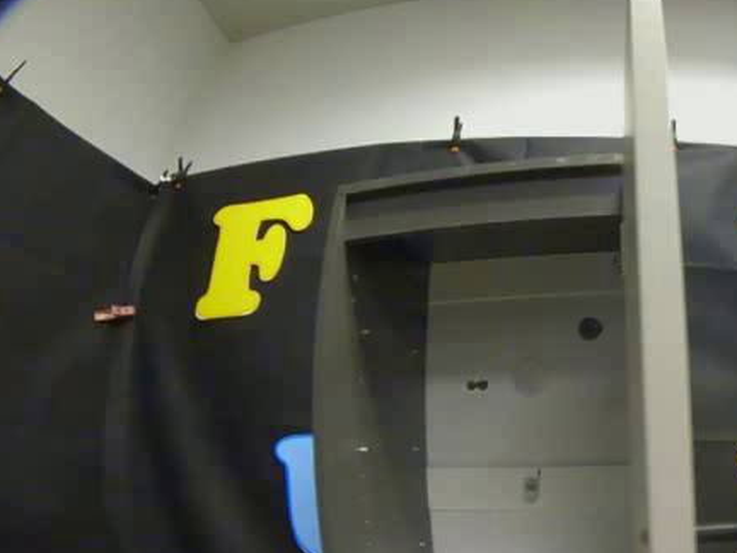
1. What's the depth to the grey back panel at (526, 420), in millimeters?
I'd estimate 771 millimeters.
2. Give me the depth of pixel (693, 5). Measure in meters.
1.373 meters or so.
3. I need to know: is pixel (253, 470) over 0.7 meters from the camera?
yes
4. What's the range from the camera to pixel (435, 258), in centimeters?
Depth: 84.7 centimeters.
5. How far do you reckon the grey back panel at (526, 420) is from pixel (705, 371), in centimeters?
Approximately 42.3 centimeters.
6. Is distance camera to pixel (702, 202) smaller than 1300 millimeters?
yes
